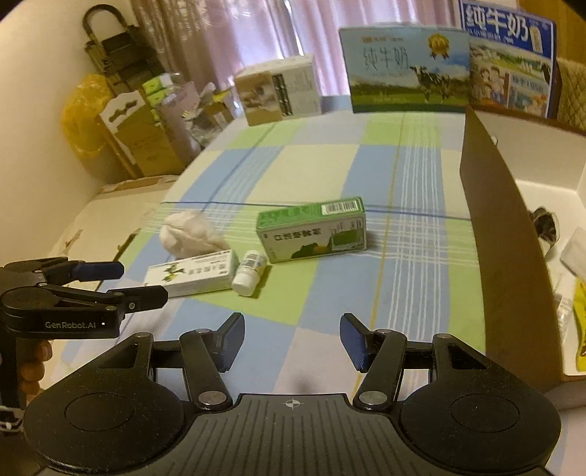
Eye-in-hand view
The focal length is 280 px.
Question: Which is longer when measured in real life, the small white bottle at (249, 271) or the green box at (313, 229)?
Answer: green box

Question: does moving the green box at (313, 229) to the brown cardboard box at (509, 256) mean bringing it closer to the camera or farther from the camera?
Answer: closer

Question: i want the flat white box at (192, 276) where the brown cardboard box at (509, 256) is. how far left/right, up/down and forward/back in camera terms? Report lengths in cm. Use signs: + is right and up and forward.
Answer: [28.5, 2.4, -13.3]

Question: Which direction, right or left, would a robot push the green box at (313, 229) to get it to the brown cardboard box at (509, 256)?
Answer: right

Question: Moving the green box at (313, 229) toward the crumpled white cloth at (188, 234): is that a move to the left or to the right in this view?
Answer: left

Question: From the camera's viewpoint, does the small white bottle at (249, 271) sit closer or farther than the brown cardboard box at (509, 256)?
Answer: farther

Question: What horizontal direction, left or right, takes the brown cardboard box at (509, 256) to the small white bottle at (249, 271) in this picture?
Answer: left

